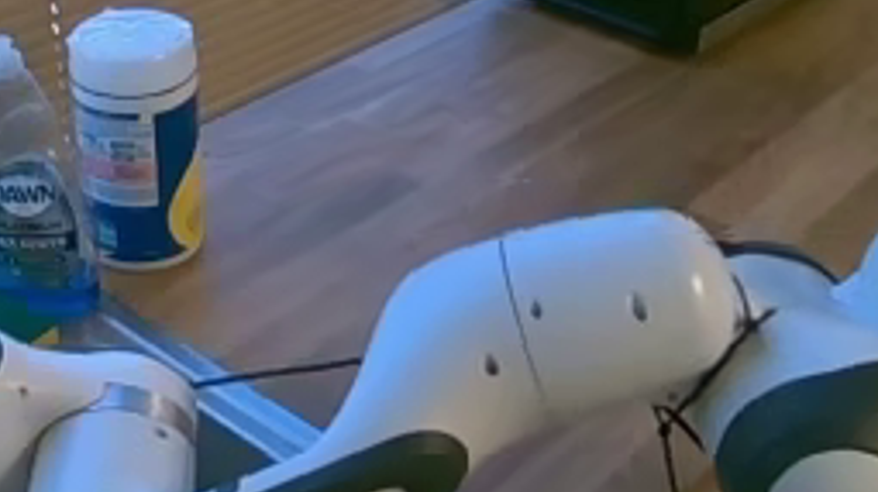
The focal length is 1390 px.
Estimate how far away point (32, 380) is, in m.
0.81
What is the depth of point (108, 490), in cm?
76.3
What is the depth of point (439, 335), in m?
0.74
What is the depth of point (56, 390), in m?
0.81
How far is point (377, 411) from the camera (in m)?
0.73
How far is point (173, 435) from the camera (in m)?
0.81
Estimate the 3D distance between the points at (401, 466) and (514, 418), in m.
0.07
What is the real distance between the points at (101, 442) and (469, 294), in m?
0.23
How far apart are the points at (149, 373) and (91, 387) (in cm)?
3.9
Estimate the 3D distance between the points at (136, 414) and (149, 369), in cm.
3.7
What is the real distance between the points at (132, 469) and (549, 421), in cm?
23.1
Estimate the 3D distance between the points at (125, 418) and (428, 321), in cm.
18.8
